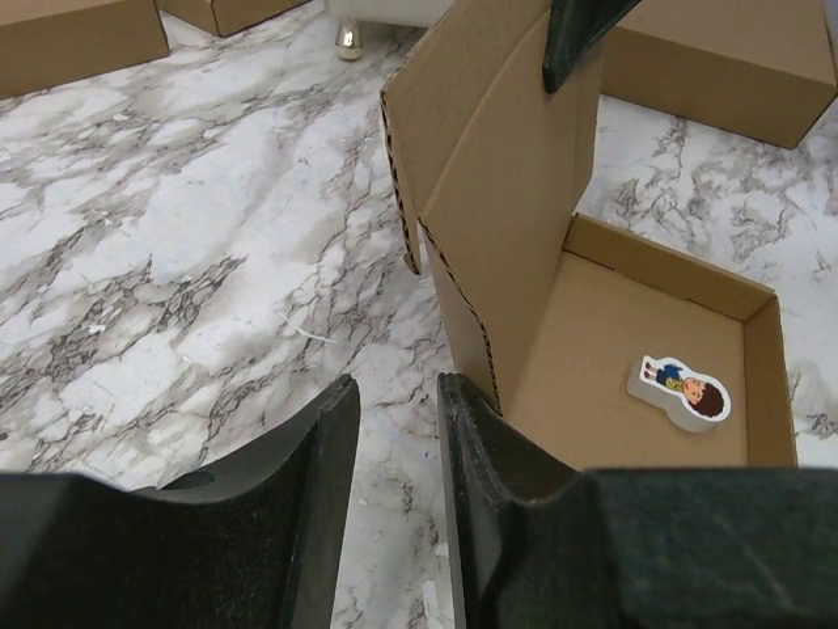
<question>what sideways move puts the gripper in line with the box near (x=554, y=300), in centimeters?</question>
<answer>Around 8.9 cm to the right.</answer>
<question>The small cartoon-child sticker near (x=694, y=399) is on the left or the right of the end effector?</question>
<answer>Hmm, right.</answer>
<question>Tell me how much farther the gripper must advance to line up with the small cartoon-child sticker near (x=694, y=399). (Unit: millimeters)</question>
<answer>That'd be 58 mm.</answer>
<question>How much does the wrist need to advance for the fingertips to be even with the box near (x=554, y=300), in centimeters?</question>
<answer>Approx. 13.0 cm.</answer>
